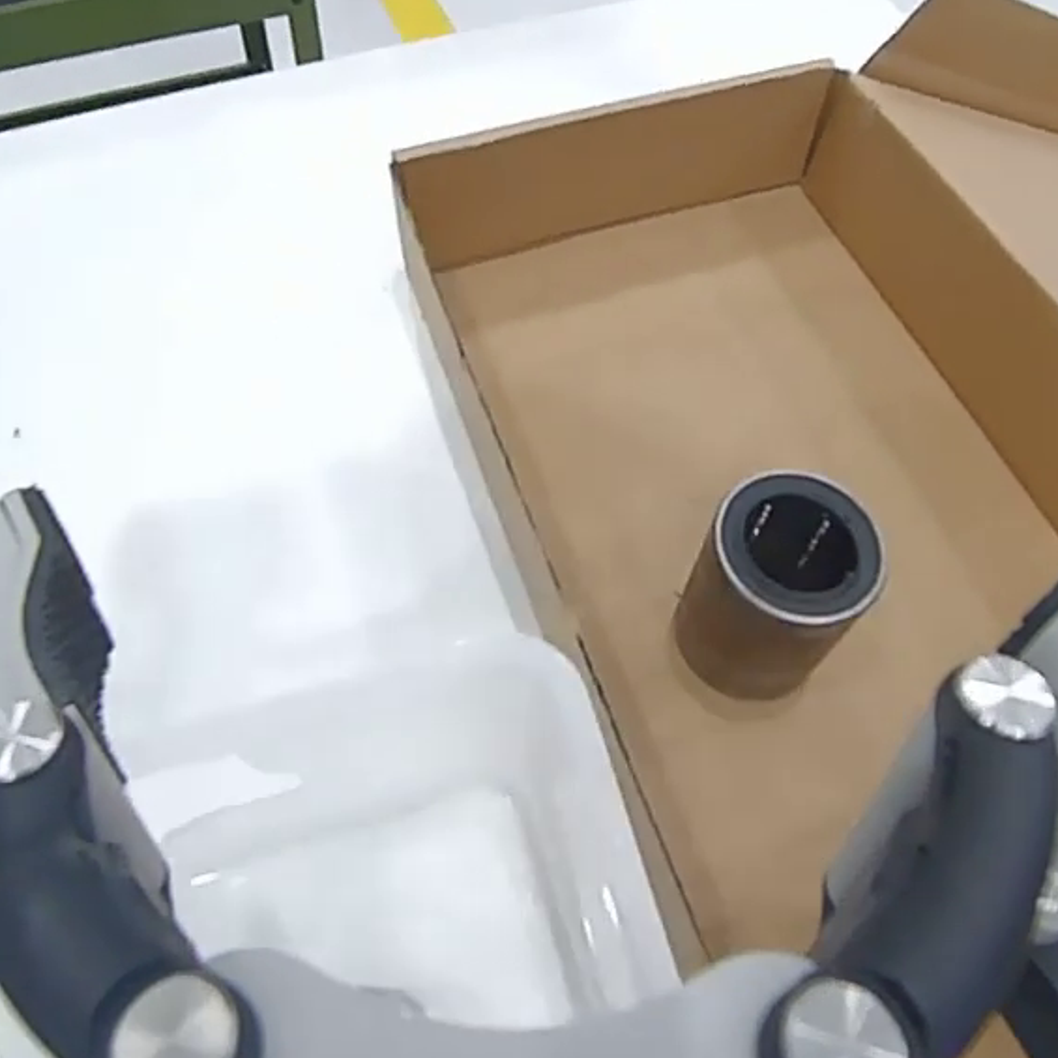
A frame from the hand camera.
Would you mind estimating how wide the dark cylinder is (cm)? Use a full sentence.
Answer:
The real width of the dark cylinder is roughly 4.7 cm.
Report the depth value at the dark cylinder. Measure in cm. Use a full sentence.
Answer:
From where the picture was taken, the dark cylinder is about 27.6 cm away.
